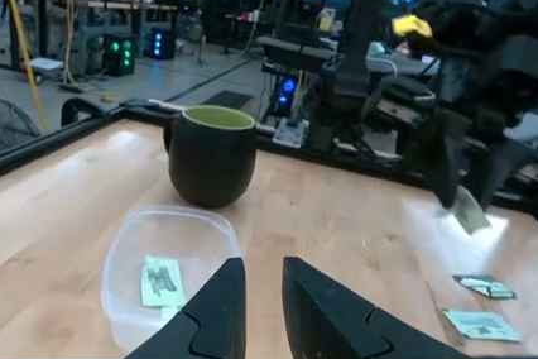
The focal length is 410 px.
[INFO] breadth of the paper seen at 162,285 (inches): 1.3
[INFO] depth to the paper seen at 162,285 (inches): 13.7
